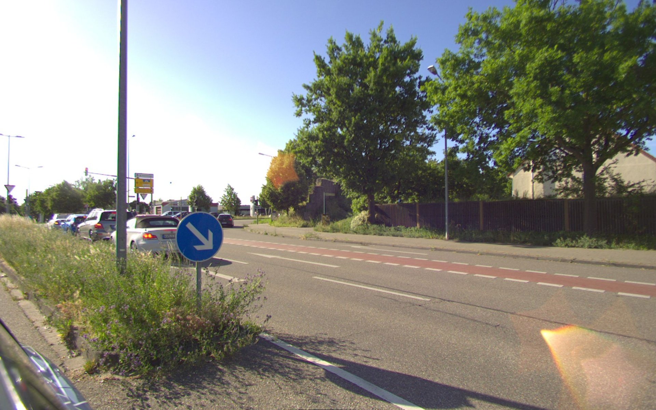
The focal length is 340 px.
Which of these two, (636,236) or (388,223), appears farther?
(388,223)

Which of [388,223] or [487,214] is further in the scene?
[388,223]

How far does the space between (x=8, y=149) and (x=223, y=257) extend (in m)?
35.0

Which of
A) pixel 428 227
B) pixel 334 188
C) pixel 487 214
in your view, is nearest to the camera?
pixel 487 214

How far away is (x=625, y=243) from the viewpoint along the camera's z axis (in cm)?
1338

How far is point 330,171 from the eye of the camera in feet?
80.0

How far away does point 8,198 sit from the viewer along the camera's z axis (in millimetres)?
32999

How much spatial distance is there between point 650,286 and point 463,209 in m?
13.0

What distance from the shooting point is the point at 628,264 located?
33.7 ft

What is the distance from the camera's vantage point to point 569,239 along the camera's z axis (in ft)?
47.4

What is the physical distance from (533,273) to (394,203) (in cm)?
1615

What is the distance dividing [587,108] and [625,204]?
680 cm

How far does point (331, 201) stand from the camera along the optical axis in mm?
41998

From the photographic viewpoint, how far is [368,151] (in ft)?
76.2

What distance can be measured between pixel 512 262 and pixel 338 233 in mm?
13395

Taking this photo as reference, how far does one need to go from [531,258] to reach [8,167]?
4373 centimetres

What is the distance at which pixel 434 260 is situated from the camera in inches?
447

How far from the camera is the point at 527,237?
15612 millimetres

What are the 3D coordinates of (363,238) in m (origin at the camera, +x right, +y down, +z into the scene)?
(2.27, 1.93, 19.25)

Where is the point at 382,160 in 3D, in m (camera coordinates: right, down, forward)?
(3.78, -2.67, 21.68)

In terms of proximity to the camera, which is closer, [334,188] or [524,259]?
[524,259]

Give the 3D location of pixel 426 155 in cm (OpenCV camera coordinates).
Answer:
(825, -375, 2714)

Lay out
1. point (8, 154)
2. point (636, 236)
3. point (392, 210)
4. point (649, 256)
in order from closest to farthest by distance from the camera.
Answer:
point (649, 256) < point (636, 236) < point (392, 210) < point (8, 154)
